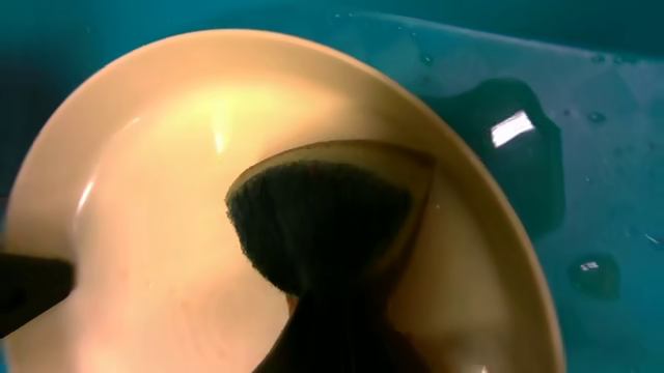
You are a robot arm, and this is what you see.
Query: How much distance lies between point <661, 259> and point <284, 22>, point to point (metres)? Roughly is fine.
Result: around 0.12 metres
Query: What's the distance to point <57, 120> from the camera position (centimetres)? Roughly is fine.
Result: around 11 centimetres
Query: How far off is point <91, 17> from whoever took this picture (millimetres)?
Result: around 131 millimetres
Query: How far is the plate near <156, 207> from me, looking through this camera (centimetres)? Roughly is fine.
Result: around 13 centimetres
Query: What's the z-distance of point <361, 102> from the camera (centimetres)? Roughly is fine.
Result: around 10 centimetres
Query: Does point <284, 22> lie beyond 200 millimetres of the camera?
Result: no
